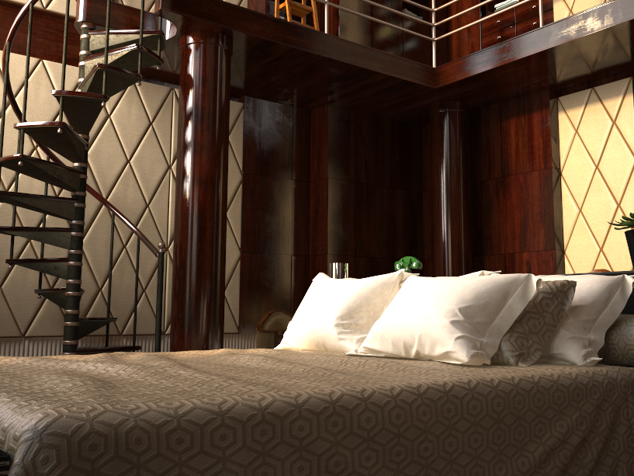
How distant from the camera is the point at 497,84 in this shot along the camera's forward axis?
16.4 ft

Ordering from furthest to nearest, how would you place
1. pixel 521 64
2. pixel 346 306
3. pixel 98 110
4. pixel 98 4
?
pixel 521 64
pixel 98 4
pixel 98 110
pixel 346 306

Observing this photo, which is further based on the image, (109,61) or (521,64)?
(521,64)

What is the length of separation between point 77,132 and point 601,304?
3.06m

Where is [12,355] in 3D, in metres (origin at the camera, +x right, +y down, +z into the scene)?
(-1.84, 0.70, 4.25)

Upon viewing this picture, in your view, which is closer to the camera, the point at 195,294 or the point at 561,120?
the point at 195,294

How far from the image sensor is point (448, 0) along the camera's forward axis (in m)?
6.18

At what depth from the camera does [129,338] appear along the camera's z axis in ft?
15.4

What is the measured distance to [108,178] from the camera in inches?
184

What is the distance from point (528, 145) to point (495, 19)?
127 cm

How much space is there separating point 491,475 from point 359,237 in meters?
4.18

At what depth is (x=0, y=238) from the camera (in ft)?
13.9

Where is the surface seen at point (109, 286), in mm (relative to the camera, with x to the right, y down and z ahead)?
(-1293, 298, 4353)

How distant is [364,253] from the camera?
562cm

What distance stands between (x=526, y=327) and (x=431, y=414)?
0.67 m

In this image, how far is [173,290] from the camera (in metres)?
4.04

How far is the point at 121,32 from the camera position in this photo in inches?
160

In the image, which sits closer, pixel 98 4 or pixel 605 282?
pixel 605 282

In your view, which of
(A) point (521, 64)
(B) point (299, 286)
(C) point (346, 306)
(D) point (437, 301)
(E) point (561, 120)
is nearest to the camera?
(D) point (437, 301)

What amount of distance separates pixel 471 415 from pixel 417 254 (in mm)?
4563

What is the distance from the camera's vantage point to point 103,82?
3690mm

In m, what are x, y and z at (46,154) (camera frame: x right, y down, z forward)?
(-1.67, -0.52, 4.31)

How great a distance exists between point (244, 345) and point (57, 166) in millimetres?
2016
